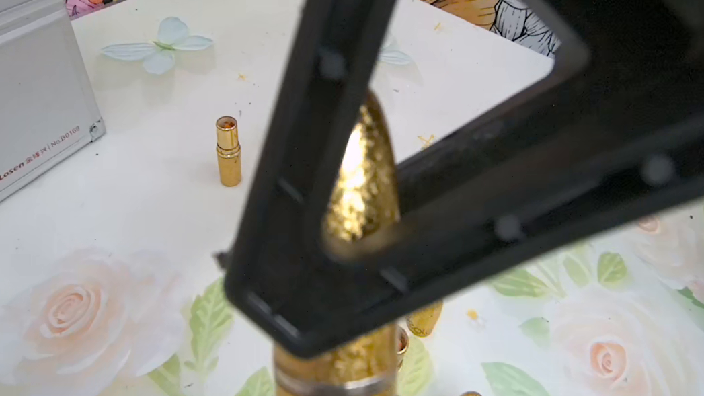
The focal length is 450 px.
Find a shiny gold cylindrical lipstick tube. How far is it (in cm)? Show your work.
Location: (226, 126)
Endpoints: (226, 116), (230, 186)
Size in pixels = √((230 - 226)² + (186 - 116)²) = 70 px
True size ≈ 5.9 cm
Depth = focal length · true size / size in pixels = 450 · 5.9 / 70 = 37.9 cm
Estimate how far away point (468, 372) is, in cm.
30.5
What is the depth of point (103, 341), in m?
0.297
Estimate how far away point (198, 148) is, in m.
0.422
